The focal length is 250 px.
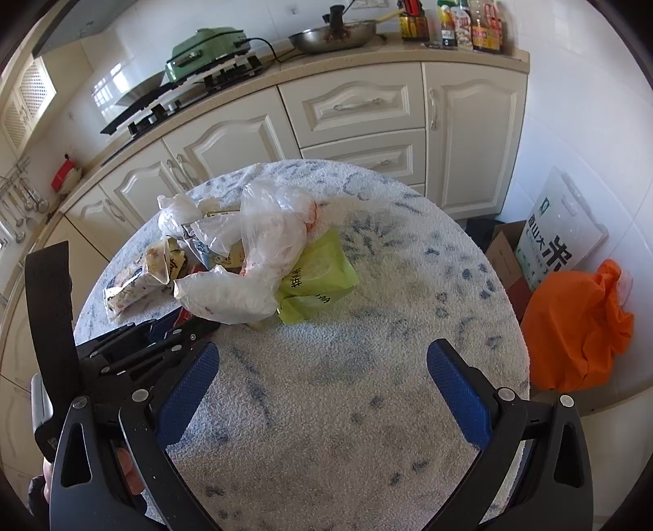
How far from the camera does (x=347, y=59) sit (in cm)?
47.9

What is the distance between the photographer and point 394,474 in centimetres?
10.6

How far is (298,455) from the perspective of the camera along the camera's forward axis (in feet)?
0.42

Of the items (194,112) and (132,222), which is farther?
(132,222)

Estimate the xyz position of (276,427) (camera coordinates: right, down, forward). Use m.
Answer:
(-0.029, 0.105, 0.141)

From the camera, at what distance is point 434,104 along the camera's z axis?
0.57 meters

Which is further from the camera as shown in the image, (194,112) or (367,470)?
(194,112)

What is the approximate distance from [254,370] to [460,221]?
110.3cm

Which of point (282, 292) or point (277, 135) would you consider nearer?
point (282, 292)

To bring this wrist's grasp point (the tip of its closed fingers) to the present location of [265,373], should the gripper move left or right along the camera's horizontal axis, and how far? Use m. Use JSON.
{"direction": "left", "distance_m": 0.040}

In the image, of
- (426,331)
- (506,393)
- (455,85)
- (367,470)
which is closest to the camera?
(506,393)

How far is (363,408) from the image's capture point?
0.448 feet

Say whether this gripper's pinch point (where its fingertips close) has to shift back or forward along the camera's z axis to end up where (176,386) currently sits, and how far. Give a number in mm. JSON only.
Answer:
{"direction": "back", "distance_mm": 57}

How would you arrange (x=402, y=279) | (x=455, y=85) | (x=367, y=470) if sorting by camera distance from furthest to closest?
(x=455, y=85)
(x=402, y=279)
(x=367, y=470)

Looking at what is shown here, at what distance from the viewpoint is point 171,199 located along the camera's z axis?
0.23m

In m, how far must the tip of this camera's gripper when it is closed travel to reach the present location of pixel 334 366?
0.04

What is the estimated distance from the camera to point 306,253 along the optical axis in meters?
0.19

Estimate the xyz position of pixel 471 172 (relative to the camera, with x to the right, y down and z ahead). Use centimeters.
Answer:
(56.6, -35.9, 77.1)

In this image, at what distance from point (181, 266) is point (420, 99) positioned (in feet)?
2.40

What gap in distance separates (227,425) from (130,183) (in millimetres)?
969

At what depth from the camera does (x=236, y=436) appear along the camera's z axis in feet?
0.46

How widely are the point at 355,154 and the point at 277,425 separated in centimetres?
76.0

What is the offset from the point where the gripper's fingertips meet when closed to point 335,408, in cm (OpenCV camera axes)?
(0.8, 5.1, 1.2)

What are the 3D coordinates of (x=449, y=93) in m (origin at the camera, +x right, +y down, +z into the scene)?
(0.379, -0.513, 0.538)

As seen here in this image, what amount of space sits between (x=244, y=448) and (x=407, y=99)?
31.67 inches

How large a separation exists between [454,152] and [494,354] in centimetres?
81.1

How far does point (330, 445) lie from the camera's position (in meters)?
0.13
